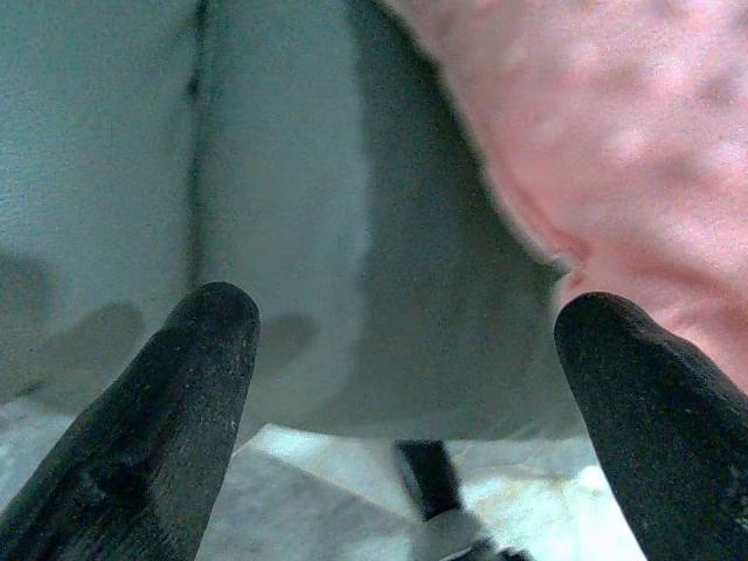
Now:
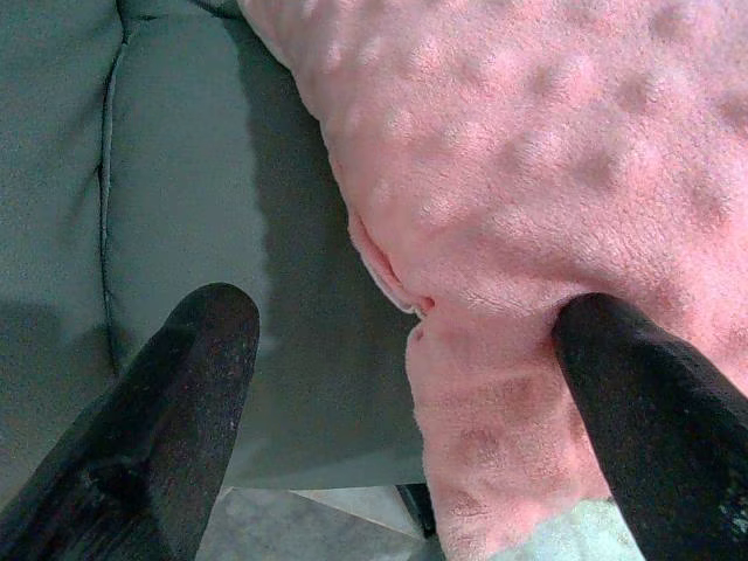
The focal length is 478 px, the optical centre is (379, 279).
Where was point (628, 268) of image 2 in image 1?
out of view
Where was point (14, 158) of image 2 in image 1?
[119, 51]
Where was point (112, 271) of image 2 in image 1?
[200, 183]
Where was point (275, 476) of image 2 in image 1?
[344, 408]
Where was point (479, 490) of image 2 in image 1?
hidden
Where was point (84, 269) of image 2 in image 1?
[172, 177]
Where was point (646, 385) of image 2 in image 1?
on the gripper
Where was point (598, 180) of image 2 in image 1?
out of view
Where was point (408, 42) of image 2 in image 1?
out of view
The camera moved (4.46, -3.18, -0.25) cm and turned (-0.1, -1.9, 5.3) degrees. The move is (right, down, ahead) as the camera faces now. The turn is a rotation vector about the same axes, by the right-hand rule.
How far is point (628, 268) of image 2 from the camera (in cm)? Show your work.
Match in image 1: out of view, so can't triangulate
Depth ≈ 9.7 cm
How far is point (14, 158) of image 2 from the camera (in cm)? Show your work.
Match in image 1: (119, 51)
Lens distortion: small
Corrected for the turn = (119, 51) rotated by (0.1, 1.9, -5.3) degrees = (119, 78)
Disparity in x = 119 − 14 = 105 px
Pixels from centre = 119 − 379 = -260 px
Depth = (focal length × move right − pixels from centre × move ahead) / disparity = (478 × 4.46 − (-260) × (-0.25)) / 105 = (2131.88 − 65) / 105 = 2066.88 / 105 = 19.7 cm
